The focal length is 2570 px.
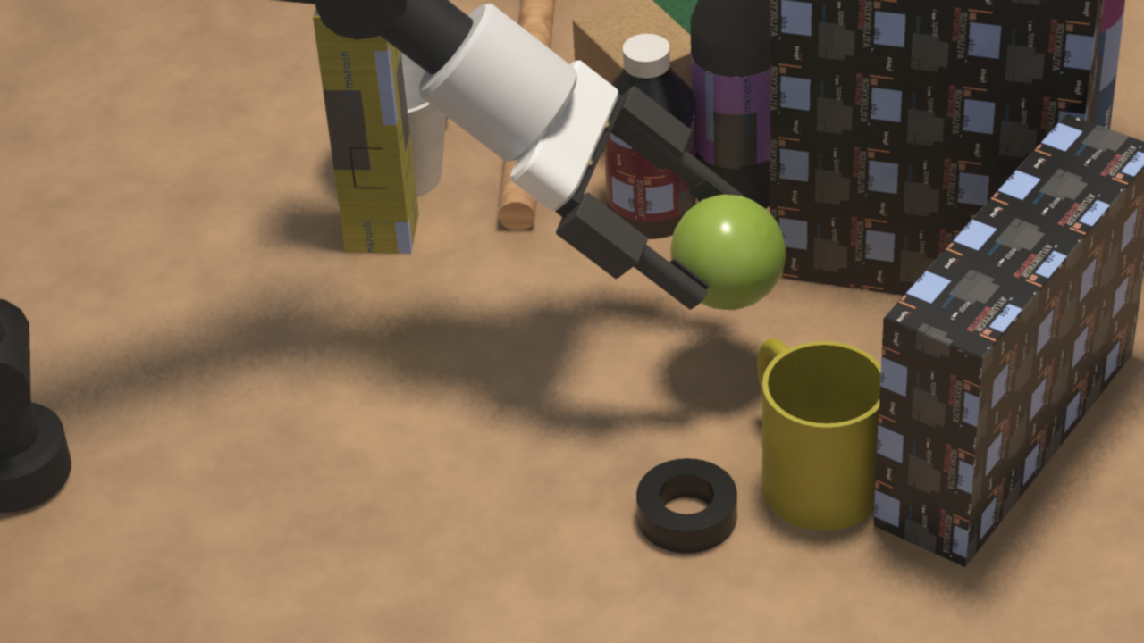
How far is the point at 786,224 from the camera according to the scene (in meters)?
1.640

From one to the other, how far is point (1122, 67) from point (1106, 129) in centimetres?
33.4

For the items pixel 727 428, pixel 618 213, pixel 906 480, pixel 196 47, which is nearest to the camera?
pixel 906 480

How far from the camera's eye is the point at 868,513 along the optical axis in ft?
4.950

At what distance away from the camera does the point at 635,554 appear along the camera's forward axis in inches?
58.95

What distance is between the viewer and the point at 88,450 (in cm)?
158.3

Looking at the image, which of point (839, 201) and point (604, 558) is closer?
point (604, 558)

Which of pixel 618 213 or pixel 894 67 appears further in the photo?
pixel 618 213

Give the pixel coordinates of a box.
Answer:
(1009, 339)

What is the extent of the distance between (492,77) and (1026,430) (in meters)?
0.368

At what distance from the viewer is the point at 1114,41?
1613 mm

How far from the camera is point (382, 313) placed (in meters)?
1.665

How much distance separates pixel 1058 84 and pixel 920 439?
23.8 cm

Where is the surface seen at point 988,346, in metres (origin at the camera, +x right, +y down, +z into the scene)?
(0.223, 0.014, 1.373)

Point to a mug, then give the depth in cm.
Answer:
(813, 455), 146.4 cm

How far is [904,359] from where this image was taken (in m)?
1.404

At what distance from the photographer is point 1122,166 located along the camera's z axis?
1480mm

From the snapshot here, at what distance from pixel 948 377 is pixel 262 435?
442 mm

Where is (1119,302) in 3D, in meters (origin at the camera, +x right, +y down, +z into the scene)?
(0.328, -0.012, 1.538)
